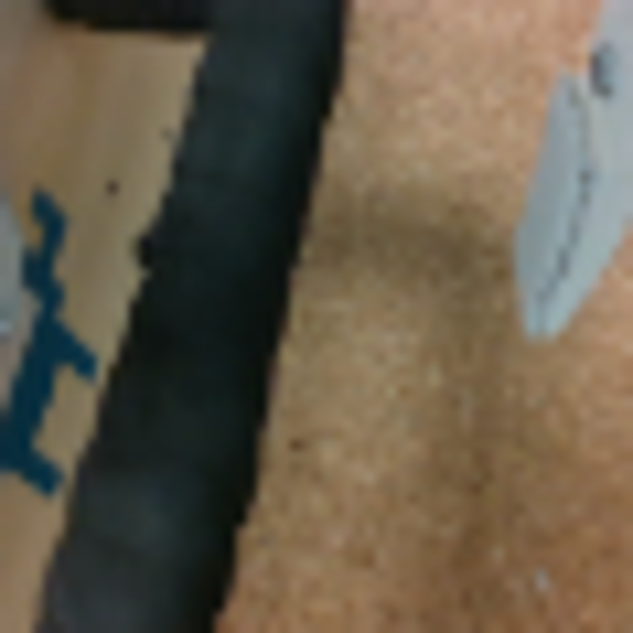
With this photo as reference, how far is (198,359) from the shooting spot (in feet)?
0.63

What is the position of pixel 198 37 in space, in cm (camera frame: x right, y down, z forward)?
(-2.7, -6.5, 26.0)

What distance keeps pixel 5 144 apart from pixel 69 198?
0.03 m

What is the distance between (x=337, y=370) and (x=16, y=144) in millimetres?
138

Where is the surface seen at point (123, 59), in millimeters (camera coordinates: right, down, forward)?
(-52, -69, 299)

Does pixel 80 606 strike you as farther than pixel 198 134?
No

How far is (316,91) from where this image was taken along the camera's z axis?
221 mm

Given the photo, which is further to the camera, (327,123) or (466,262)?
(466,262)

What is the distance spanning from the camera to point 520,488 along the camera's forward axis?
32.9 cm

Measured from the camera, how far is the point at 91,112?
0.941 ft

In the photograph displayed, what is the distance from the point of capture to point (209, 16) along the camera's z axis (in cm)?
25.2

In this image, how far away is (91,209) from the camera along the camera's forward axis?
0.949 ft

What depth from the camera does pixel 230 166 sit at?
8.24 inches

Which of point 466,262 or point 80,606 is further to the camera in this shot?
point 466,262

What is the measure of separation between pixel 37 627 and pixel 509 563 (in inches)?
6.75

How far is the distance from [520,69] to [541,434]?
132 mm

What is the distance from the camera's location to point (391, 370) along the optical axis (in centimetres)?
35.5

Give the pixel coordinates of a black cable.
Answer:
(187, 359)
